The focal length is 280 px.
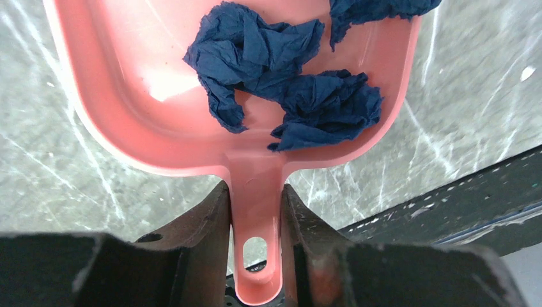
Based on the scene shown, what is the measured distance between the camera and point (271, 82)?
131 mm

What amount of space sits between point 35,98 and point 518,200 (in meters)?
0.438

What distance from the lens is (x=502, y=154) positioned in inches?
9.68

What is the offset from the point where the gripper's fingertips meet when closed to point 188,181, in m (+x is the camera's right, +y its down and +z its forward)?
(-0.068, 0.006, 0.101)

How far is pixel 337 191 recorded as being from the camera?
0.259 m

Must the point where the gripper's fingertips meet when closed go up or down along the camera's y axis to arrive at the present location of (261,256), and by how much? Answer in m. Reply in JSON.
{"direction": "down", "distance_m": 0.091}

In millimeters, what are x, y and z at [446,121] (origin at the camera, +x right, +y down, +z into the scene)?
(149, -28, 231)

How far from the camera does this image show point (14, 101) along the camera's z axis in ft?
0.702

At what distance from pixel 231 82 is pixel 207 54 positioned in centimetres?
1.6

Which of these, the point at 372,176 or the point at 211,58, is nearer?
the point at 211,58

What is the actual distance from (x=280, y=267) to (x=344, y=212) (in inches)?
5.47

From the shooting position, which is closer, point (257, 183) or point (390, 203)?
point (257, 183)

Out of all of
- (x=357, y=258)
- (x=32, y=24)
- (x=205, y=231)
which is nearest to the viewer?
(x=357, y=258)

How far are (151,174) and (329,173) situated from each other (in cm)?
16.0

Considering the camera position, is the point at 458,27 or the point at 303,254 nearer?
the point at 303,254

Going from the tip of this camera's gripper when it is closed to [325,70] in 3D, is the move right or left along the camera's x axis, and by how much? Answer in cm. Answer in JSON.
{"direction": "right", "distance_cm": 3.4}

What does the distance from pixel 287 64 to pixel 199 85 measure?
0.046 m

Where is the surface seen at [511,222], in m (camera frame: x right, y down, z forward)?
(0.242, 0.067, 0.274)

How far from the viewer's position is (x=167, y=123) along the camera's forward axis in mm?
142

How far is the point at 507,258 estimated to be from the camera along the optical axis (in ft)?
0.975

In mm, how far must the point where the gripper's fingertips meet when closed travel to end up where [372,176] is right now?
145

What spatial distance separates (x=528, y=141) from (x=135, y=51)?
31.5 centimetres

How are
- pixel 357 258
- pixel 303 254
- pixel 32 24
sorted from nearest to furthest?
pixel 357 258 → pixel 303 254 → pixel 32 24

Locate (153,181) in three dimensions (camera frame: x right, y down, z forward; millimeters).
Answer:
(-106, 24, 249)

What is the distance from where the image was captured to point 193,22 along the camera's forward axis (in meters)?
0.126

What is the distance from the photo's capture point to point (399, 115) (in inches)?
8.94

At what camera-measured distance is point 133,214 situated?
0.265 m
